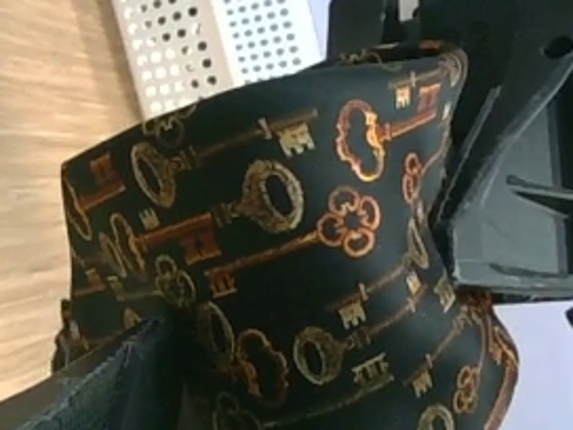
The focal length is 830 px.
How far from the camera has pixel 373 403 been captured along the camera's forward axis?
0.440 ft

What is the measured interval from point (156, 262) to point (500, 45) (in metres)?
0.125

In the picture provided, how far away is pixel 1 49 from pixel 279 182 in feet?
1.290

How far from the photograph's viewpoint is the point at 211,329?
5.32 inches

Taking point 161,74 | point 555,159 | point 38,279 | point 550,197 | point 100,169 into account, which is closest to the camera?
point 100,169

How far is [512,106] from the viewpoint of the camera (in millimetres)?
190

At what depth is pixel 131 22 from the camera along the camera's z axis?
1.958ft

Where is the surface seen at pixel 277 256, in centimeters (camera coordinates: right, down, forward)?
(-0.1, 0.6, 12.9)

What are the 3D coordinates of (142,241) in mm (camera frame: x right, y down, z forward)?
(-22, 4, 137)

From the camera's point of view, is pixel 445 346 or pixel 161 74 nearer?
pixel 445 346

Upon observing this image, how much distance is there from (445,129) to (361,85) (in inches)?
1.05

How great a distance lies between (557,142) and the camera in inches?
8.61

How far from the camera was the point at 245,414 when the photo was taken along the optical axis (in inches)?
5.37

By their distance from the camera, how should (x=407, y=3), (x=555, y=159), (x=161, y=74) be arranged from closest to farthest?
(x=555, y=159), (x=407, y=3), (x=161, y=74)

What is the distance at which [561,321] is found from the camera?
2.407ft

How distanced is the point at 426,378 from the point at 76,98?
17.28 inches

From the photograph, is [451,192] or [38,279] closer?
[451,192]

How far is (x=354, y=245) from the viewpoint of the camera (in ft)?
0.430

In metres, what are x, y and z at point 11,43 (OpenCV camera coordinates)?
(-0.150, -0.095, 0.490)

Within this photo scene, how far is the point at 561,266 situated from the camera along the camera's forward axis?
204 mm

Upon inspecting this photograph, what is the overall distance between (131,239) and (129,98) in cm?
48.0

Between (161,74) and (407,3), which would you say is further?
(161,74)
